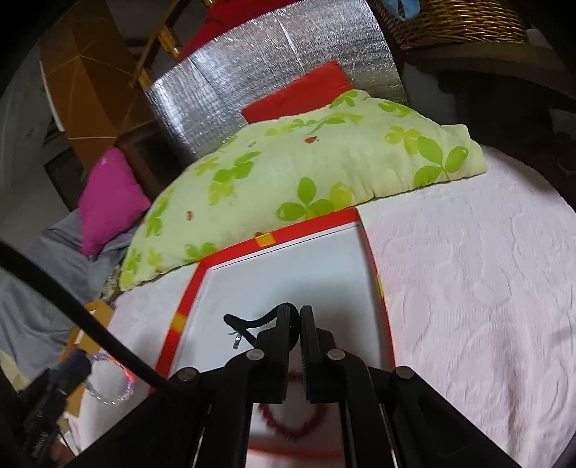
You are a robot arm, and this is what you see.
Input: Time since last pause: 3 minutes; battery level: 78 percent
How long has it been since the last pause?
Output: 3 minutes
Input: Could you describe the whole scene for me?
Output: A white tray with a red rim sits on a pale quilted bed cover, with black gripper parts reaching over it. Behind it are a light green pillow with a leaf pattern, a red item and a shiny silver surface. A bright pink cushion lies off to the left, and a wicker basket is at the top right.
Input: Checking: how far is the red tray at pixel x=223, y=253 from my camera right now (millimetres)? Number only.
Output: 352
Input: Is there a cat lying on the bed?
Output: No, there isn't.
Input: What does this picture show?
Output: It shows a robot gripper over a red-rimmed white tray on a bed, with a green leaf-patterned pillow behind it.
